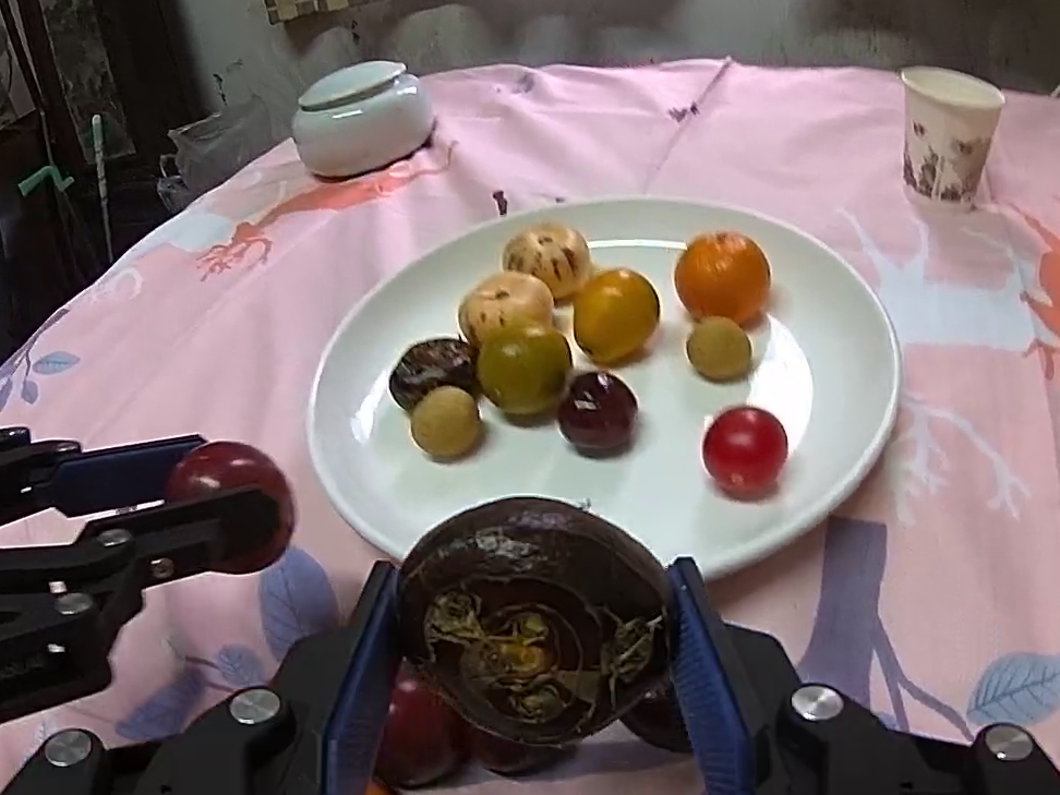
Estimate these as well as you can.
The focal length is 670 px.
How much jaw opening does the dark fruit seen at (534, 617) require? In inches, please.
Approximately 1.7 in.
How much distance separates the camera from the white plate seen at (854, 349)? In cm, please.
Close to 26.5 cm.
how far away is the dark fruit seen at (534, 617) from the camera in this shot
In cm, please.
9.9 cm, roughly.
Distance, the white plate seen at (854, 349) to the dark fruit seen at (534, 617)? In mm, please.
Approximately 222 mm.
